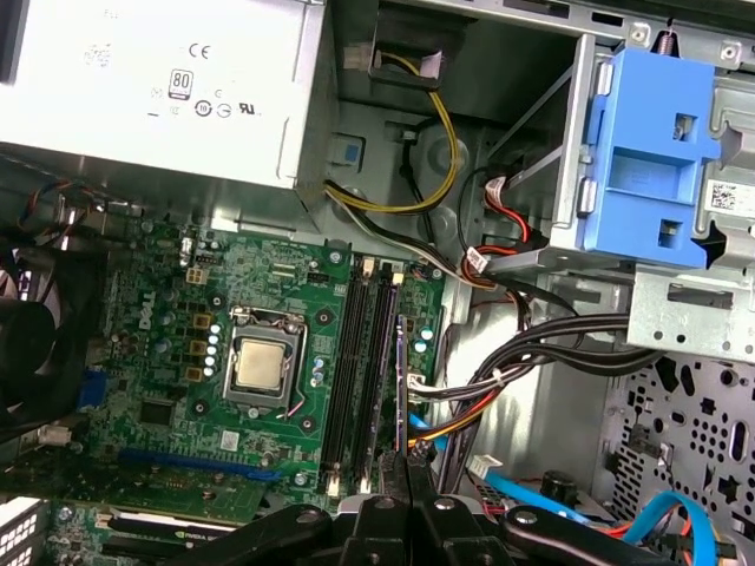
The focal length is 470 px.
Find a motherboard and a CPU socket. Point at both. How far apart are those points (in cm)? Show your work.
Motherboard: at (242, 333), depth ~ 32.1 cm
CPU socket: at (268, 339), depth ~ 32.3 cm
Gap across the image ~ 1.8 cm
Depth gap = 32.3 - 32.1 = 0.2 cm
Distance = sqrt(gap across the image**2 + depth gap**2) = sqrt(1.8**2 + 0.2**2) = 1.8 cm
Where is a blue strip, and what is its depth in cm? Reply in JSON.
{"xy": [664, 501], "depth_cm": 22.4}
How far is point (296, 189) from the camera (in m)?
0.192
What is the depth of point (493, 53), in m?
0.218
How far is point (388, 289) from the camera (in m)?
0.325
